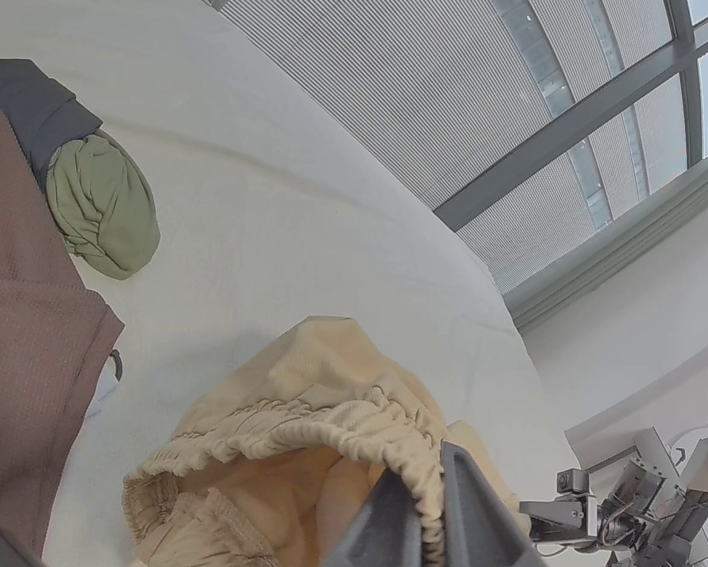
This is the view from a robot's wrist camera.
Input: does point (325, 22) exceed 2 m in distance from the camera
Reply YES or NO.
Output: NO
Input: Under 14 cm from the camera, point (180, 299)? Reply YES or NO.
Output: NO
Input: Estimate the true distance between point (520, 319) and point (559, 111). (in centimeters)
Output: roughly 128 cm
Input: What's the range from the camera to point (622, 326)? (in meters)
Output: roughly 1.52 m
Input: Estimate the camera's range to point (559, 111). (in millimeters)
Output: roughly 1154 mm
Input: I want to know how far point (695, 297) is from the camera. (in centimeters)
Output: roughly 120 cm
